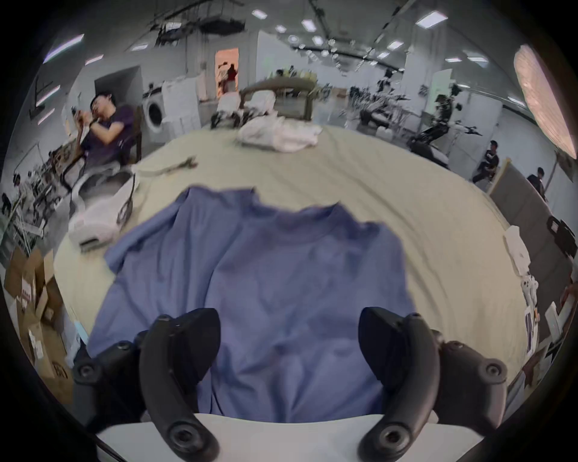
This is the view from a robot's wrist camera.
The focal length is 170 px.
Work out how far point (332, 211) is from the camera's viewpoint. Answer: Around 296 millimetres.
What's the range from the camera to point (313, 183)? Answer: Around 380 millimetres.
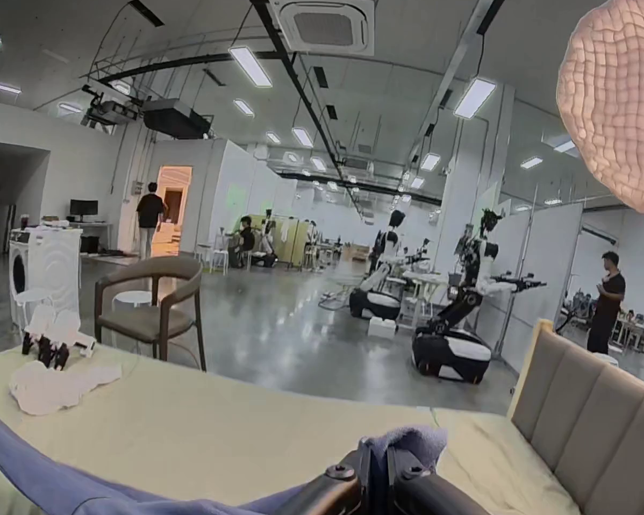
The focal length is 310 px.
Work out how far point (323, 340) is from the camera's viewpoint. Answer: Around 3076 millimetres.
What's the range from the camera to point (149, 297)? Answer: Around 1950 millimetres.
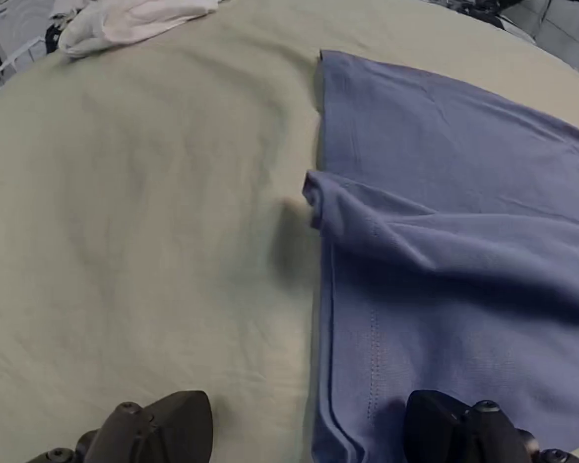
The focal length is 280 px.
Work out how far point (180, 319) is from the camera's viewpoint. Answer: Around 109 millimetres.
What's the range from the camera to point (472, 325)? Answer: Around 129 millimetres.
